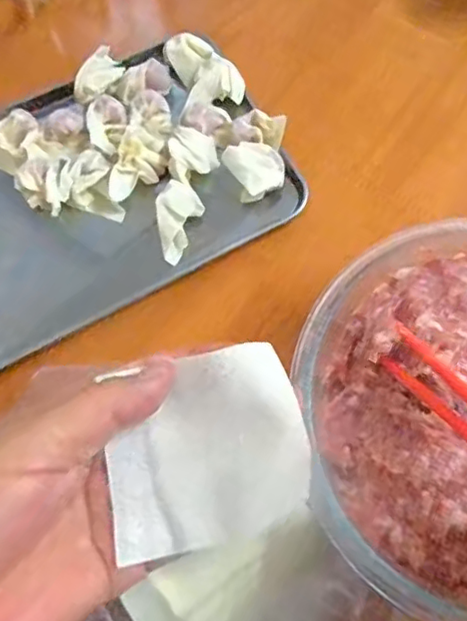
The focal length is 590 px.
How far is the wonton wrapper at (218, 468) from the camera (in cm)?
22.4
